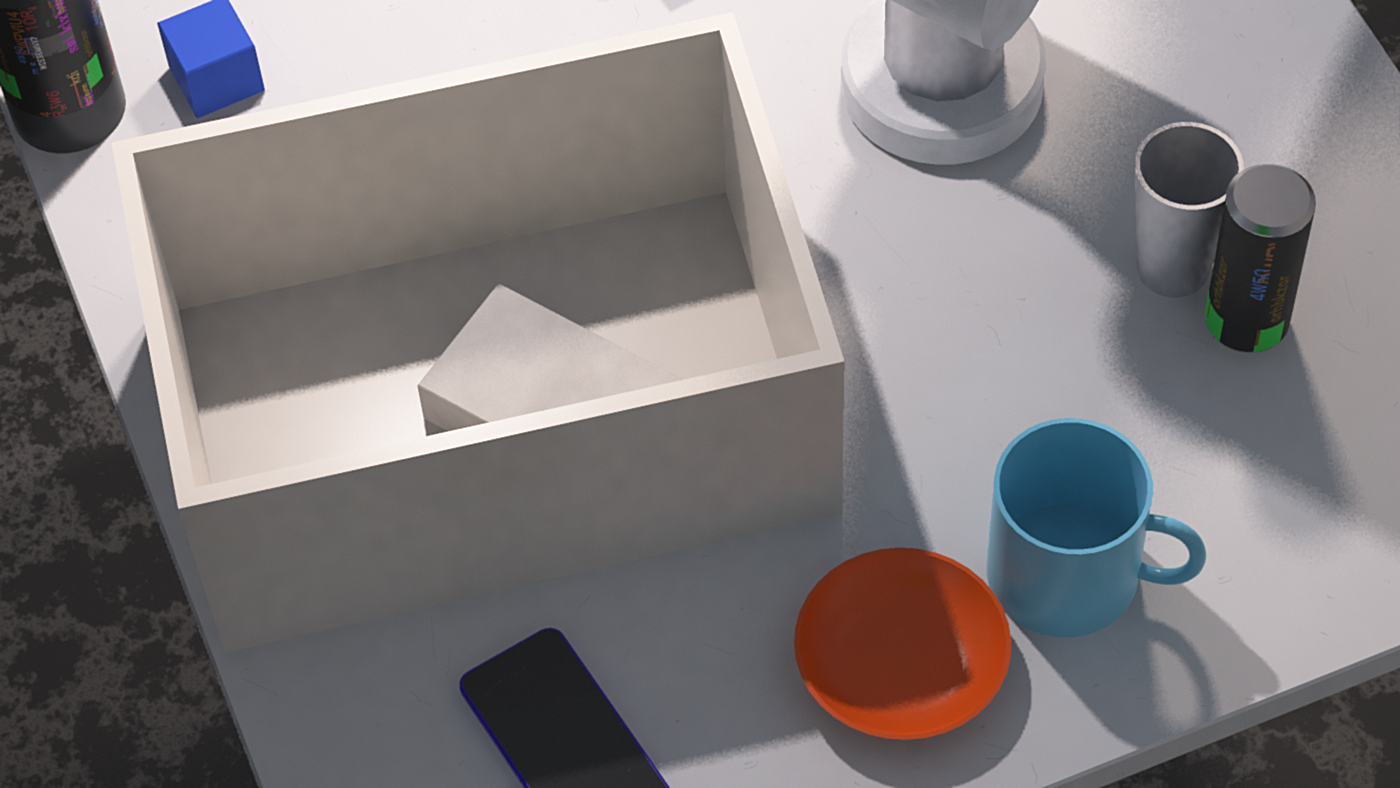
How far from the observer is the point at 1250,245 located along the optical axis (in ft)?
6.408

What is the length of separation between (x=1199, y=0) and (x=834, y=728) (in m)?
0.595

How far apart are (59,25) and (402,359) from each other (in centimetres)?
29.9

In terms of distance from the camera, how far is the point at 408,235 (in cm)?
208.2

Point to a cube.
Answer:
[211, 56]

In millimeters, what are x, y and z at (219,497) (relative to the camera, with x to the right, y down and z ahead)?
(-266, 57, 1819)

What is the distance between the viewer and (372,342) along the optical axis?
2.071 metres

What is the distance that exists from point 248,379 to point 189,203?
12.5 centimetres

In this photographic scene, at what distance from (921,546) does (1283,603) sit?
0.218 metres

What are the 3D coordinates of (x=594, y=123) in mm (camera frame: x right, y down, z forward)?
(-65, -167, 2031)

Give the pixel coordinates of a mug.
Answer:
(1076, 509)

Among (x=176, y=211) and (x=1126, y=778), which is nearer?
(x=176, y=211)

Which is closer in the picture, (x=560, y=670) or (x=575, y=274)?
(x=560, y=670)

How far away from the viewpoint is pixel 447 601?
77.64 inches

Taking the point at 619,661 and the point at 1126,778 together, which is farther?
the point at 1126,778

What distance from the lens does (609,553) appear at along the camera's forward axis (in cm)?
197.1

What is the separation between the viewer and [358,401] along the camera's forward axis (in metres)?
2.048

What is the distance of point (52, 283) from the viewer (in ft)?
10.555

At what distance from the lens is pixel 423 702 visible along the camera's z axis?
193.8cm
